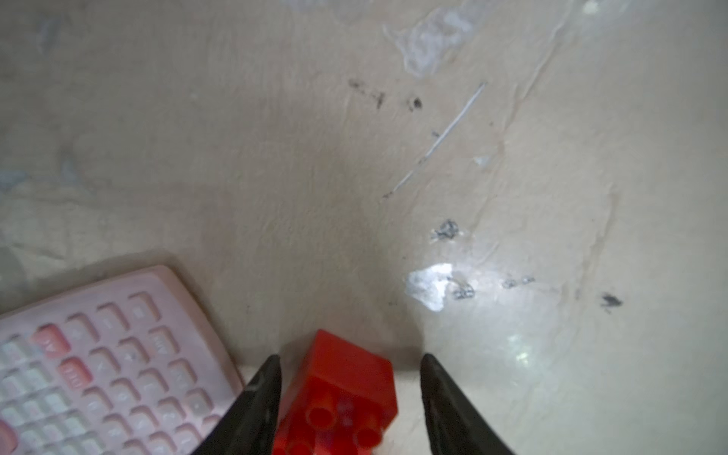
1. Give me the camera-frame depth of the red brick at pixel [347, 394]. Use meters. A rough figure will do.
The depth is 0.08 meters.
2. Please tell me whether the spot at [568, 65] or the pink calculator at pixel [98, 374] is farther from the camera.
The pink calculator at pixel [98, 374] is the more distant one.
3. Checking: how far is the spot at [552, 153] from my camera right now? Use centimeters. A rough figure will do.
Approximately 7 centimeters.
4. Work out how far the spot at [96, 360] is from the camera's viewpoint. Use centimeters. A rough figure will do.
That's 9 centimeters.
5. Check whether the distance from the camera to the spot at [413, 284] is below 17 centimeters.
yes
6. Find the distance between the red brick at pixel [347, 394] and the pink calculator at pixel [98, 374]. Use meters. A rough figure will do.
I get 0.09 meters.
